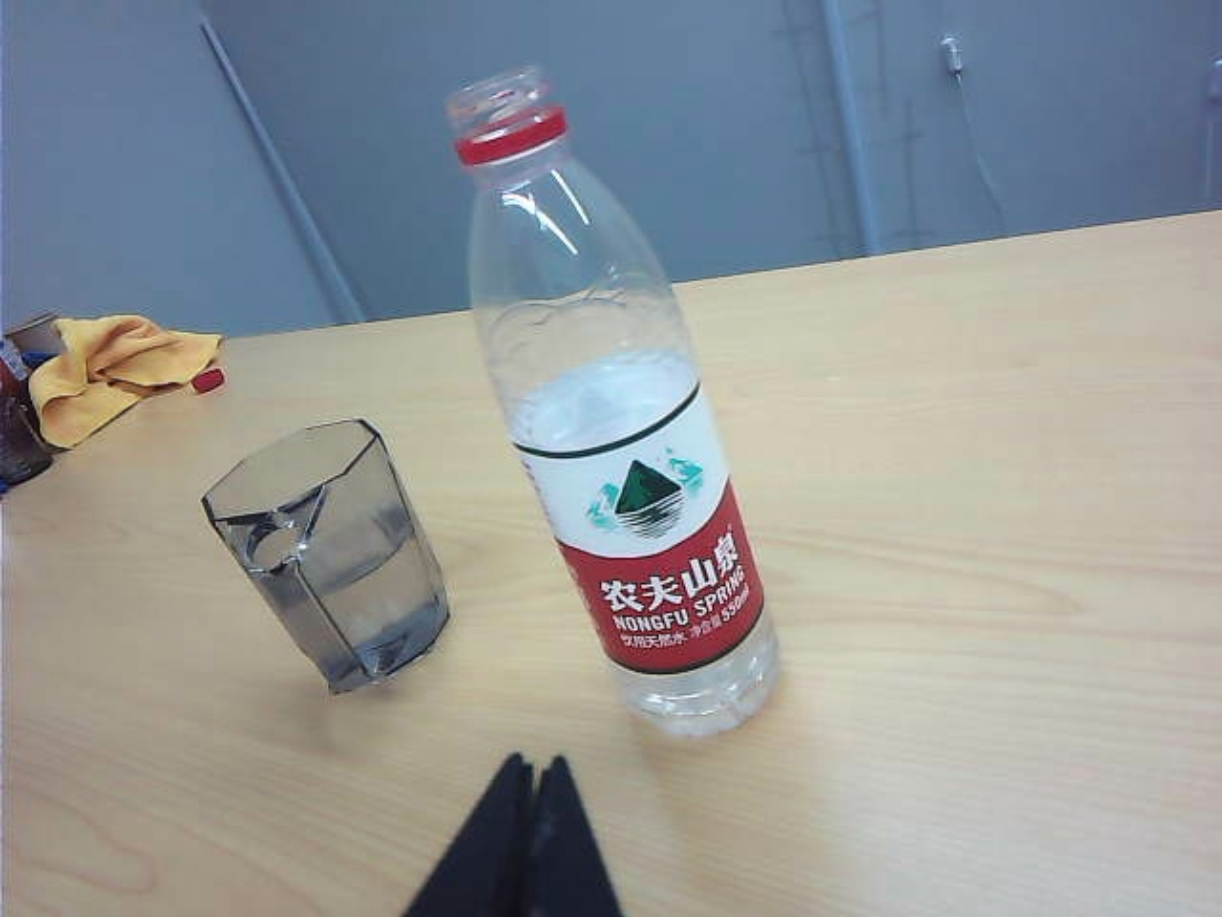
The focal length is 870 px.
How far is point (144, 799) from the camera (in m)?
0.389
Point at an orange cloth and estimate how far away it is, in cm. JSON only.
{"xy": [117, 362], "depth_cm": 97.7}
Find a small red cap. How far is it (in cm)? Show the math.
Position in the image: (506, 138)
Opposite edges: (459, 154), (564, 118)
Span in the image = √((564 - 459)² + (154 - 118)²) = 111 px
Real span ≈ 3.0 cm
Distance from the camera = focal length × real span / span in the image = 870 × 3.0 / 111 = 23.5 cm
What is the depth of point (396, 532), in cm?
38.5
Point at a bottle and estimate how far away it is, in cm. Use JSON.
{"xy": [579, 319], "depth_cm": 24.0}
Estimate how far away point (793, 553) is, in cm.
39.5
